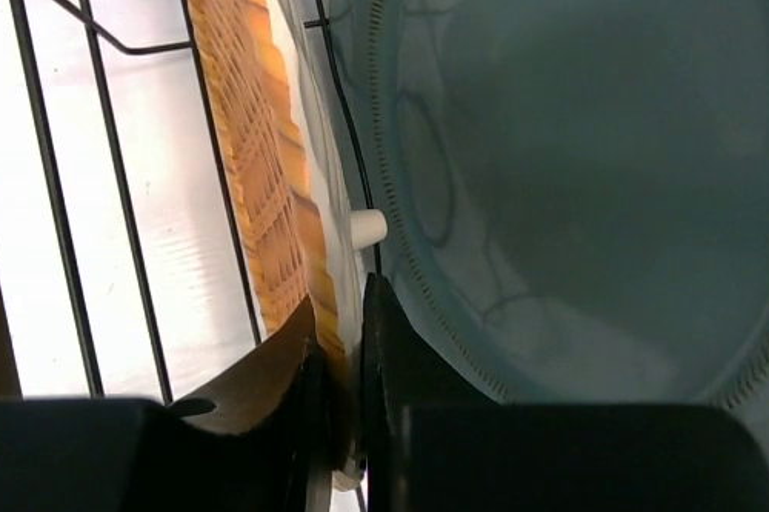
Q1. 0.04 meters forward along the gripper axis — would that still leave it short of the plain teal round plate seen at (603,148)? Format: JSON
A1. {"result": false}

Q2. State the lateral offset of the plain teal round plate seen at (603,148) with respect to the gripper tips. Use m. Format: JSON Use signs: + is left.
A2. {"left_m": -0.057}

